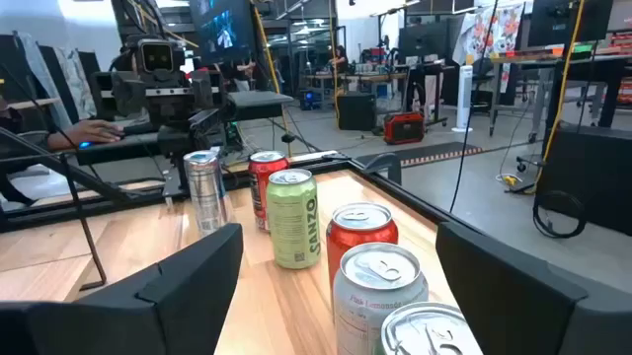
If the camera fired its flash, would the pale can @ [380, 284] catch more of that light than the green can @ [290, 193]?
Yes
Reading the picture upward from its lower edge, which comes last, the pale can @ [380, 284] or the green can @ [290, 193]?
The green can
If the camera's far clipping plane were pulled steadily inward, which of the pale can @ [380, 284] or the green can @ [290, 193] would get clipped first?
The green can
Turn the image a quarter turn counterclockwise. Which of the green can @ [290, 193] or the pale can @ [380, 284] would then be further right?
The pale can
